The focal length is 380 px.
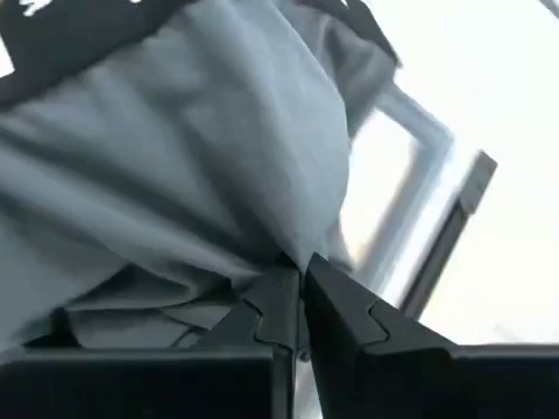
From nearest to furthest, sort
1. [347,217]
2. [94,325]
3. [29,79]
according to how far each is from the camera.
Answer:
[29,79]
[94,325]
[347,217]

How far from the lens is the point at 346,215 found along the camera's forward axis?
0.348 metres

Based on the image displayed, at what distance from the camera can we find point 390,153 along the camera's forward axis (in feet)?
1.175

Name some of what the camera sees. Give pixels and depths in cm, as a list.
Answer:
- grey cloth (168, 175): 10.1 cm

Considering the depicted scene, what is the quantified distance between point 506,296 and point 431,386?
0.447 metres

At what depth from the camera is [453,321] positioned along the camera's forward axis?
1.267 ft

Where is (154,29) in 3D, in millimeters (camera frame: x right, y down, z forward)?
(-33, -47, 97)

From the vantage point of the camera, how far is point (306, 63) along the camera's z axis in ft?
0.372

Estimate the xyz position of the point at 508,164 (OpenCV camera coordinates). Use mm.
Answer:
(243, -48, 405)

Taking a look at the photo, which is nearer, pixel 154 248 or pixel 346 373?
pixel 346 373

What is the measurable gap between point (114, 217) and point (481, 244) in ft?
1.268

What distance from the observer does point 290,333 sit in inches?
2.50

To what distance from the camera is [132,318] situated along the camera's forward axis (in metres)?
0.117

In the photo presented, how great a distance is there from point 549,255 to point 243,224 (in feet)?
1.521

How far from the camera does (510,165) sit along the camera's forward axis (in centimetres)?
40.6

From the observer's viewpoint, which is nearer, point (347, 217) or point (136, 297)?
point (136, 297)

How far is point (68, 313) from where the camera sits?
0.369 ft

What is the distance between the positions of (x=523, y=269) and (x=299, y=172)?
423 mm
